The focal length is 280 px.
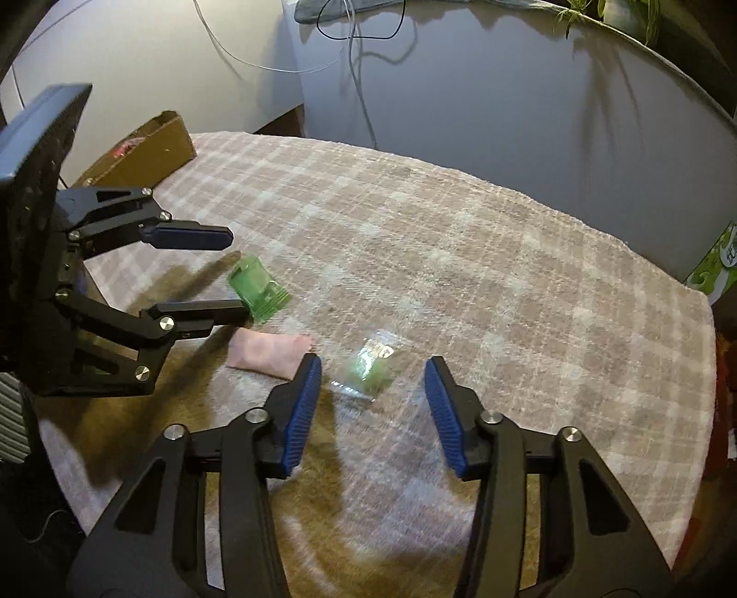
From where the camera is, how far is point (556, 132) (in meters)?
0.399

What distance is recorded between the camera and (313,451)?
108 millimetres

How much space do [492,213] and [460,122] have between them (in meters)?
0.459

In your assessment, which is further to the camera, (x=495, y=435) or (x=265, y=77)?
(x=265, y=77)

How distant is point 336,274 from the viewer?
159mm

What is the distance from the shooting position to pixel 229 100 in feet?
1.563

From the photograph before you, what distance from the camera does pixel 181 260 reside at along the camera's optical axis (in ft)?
0.593

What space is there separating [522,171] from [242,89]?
2.158 feet

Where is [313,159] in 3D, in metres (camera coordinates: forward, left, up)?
(0.231, 0.051, 0.116)

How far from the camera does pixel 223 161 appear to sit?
25.7cm

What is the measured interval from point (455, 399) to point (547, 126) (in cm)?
56.7

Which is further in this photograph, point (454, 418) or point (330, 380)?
point (330, 380)

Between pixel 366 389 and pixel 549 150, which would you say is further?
pixel 549 150

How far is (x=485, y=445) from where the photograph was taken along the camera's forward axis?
0.221 ft

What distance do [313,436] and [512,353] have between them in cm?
10.1

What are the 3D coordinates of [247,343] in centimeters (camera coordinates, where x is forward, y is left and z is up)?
(13.5, 6.3, -2.8)

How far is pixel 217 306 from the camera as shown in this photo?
12.9cm

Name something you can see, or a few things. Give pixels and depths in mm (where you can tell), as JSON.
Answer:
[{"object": "clear wrapper", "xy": [371, 365]}, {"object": "pink packet", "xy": [270, 352], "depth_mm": 131}, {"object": "green packet", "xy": [258, 289], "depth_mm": 152}]
